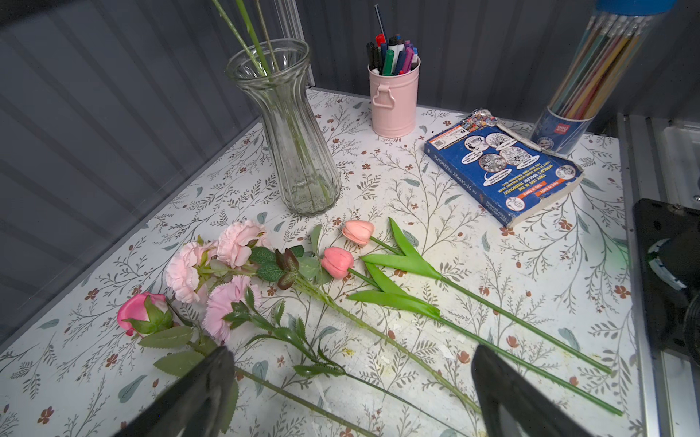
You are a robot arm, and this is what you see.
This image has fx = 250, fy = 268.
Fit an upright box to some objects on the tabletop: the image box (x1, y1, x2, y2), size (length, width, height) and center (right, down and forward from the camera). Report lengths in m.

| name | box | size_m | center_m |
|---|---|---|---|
| pink tulip | [117, 292, 168, 331] | [0.049, 0.032, 0.043] | [-0.264, 0.117, 0.323] |
| pink tulip | [320, 247, 354, 279] | [0.037, 0.032, 0.033] | [-0.016, 0.059, 0.333] |
| pink rose | [217, 220, 272, 267] | [0.063, 0.043, 0.061] | [-0.151, 0.039, 0.353] |
| pink tulip | [342, 220, 375, 247] | [0.043, 0.024, 0.035] | [0.013, 0.025, 0.353] |

